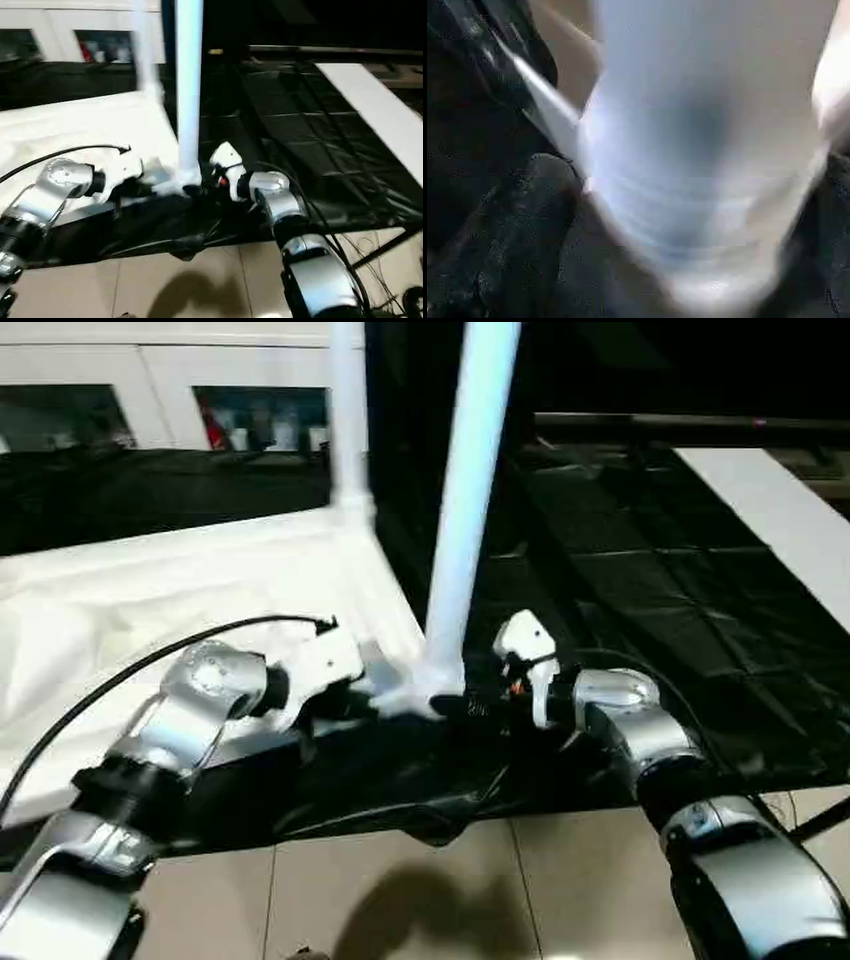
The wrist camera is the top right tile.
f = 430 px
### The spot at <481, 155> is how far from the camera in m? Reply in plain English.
It's about 0.179 m away.

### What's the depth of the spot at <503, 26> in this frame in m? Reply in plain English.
It's roughly 0.166 m from the lens.

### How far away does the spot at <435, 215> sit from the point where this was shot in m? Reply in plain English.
Around 0.162 m.

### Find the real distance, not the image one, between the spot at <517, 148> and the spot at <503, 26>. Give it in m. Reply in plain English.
Somewhere around 0.050 m.

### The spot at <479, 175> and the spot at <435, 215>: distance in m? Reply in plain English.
That's roughly 0.022 m.

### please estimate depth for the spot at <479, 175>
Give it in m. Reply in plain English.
The spot at <479, 175> sits about 0.173 m away.

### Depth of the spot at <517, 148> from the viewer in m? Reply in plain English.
Maybe 0.182 m.

